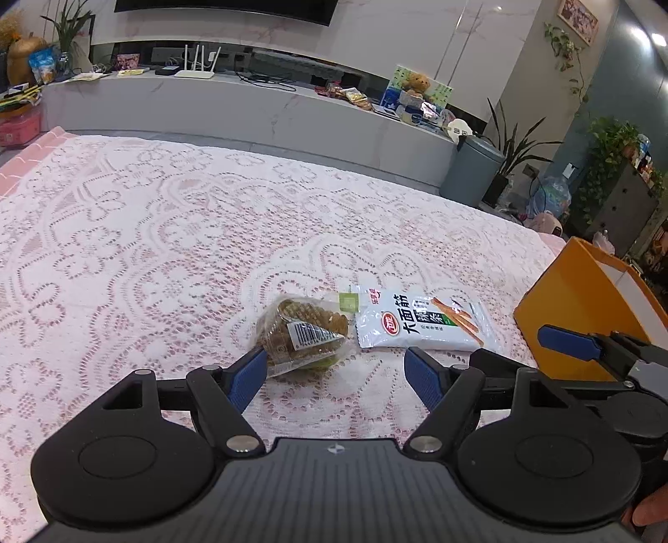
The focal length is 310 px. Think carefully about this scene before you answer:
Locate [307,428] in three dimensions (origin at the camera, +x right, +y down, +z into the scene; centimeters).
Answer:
(-1.7, 8.8, 17.0)

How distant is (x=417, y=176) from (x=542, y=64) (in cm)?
131.6

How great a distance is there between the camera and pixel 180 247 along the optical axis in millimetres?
244

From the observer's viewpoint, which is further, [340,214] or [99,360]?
[340,214]

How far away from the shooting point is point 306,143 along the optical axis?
1511mm

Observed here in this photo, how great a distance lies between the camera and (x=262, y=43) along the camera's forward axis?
1287mm

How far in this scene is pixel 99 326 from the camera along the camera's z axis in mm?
166

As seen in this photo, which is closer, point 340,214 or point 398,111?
point 340,214

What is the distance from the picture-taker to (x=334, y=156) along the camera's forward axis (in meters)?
1.58

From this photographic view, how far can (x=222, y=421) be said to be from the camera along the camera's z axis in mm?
68

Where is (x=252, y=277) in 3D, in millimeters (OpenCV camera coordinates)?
(-66, -1, 245)

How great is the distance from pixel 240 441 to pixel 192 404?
0.04 m

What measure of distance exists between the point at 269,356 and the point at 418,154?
1688 mm

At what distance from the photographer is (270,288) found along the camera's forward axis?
0.795 ft

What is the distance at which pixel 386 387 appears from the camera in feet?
0.68

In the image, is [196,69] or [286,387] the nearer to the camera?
[286,387]

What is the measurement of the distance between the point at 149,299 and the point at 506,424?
223 millimetres
